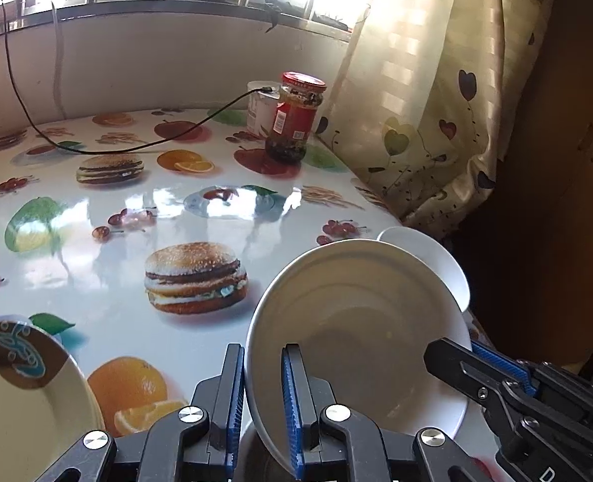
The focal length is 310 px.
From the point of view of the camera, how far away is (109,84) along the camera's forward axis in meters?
0.441

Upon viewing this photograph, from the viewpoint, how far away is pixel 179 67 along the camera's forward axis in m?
0.490

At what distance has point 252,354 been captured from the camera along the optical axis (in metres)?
0.110

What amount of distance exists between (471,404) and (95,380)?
34.3 centimetres

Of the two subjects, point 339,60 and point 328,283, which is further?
point 339,60

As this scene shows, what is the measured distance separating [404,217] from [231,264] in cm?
45.0

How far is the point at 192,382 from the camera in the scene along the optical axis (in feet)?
0.648

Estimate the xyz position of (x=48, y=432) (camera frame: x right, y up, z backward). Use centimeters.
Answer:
(-14.7, -11.2, -11.4)

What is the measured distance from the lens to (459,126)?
60.5 centimetres

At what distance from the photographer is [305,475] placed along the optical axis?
0.060 meters

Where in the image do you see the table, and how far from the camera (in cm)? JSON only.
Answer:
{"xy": [70, 259], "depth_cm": 23.4}

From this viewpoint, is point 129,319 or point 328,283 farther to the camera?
point 129,319

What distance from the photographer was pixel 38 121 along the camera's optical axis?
39.7 cm

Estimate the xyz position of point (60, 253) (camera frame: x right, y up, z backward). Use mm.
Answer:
(-223, -6, -235)

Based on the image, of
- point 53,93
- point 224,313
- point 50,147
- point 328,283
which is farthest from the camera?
point 53,93

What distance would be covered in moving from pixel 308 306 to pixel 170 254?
183mm

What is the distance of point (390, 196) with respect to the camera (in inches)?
24.15

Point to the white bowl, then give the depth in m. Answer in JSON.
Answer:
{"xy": [362, 335], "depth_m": 0.153}

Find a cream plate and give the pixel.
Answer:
(4, 416)

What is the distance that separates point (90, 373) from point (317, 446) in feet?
0.629
